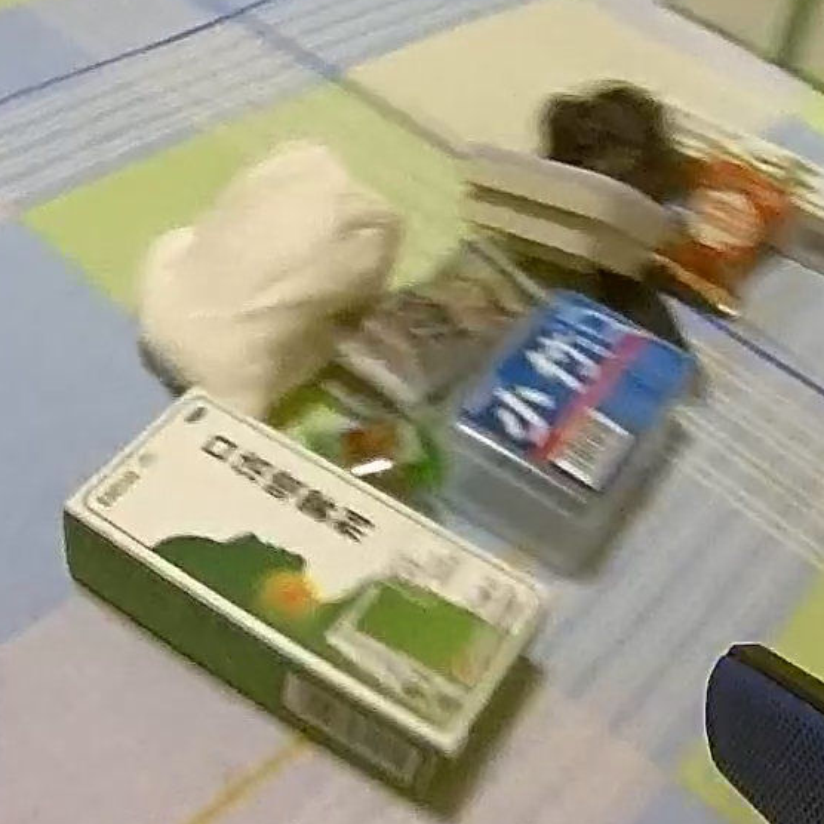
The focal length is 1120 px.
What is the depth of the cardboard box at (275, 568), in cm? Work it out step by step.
Real size ≈ 11.1 cm
Endpoints: (108, 467), (493, 702)
Apparent size = √((493 − 108)² + (702 − 467)²) = 451 px
Distance = focal length × real size ÷ apparent size = 1120 × 11.1 ÷ 451 = 27.6 cm
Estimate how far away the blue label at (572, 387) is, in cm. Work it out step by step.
Real size ≈ 4.8 cm
Endpoints: (506, 350), (647, 431)
Apparent size = √((647 − 506)² + (431 − 350)²) = 163 px
Distance = focal length × real size ÷ apparent size = 1120 × 4.8 ÷ 163 = 33.0 cm
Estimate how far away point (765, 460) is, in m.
0.35
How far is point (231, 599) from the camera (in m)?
0.25
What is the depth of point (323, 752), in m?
0.26
